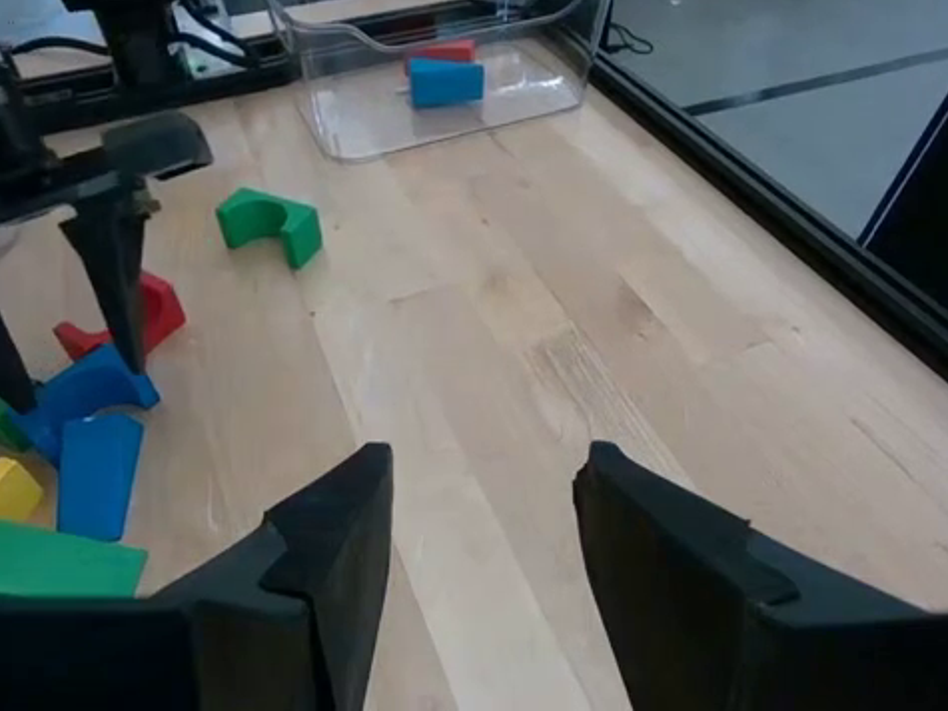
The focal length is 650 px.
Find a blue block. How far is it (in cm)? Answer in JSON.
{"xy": [104, 438], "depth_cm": 30.7}
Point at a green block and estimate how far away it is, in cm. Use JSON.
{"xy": [30, 562], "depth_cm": 26.7}
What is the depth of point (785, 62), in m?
2.392
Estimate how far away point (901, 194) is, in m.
1.424
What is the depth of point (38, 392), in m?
0.317
